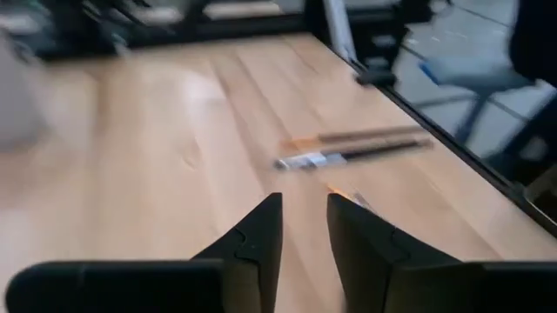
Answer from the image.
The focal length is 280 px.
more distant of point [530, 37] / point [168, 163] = point [530, 37]
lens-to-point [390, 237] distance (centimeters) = 7
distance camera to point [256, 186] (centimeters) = 24
